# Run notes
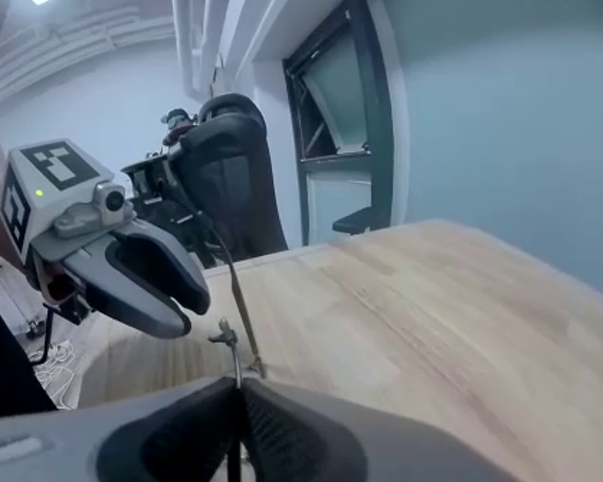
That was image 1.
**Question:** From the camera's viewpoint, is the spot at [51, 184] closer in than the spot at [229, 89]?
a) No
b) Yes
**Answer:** b) Yes

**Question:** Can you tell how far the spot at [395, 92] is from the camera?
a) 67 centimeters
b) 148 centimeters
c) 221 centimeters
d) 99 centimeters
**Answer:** d) 99 centimeters

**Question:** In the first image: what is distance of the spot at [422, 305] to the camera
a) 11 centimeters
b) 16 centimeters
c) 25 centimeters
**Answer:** c) 25 centimeters

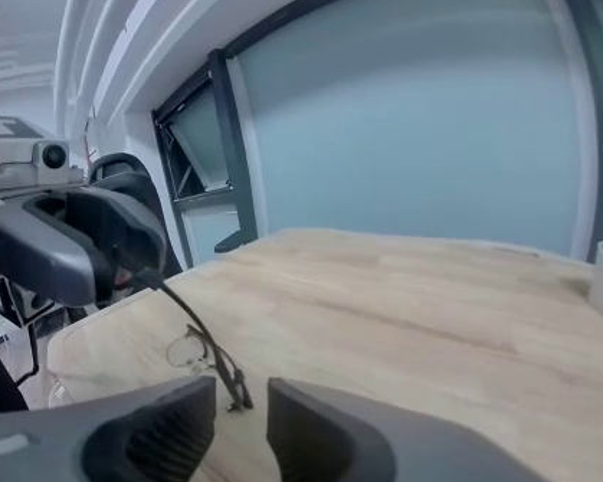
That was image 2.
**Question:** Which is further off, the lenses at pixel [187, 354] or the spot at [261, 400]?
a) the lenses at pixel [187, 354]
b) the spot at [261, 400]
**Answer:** a) the lenses at pixel [187, 354]

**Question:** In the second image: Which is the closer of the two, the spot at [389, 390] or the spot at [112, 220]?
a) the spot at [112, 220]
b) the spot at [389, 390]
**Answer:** a) the spot at [112, 220]

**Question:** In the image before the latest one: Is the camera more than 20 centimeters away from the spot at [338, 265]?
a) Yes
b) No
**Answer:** a) Yes

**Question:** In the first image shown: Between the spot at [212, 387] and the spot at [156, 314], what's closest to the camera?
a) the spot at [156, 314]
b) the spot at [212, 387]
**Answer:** b) the spot at [212, 387]

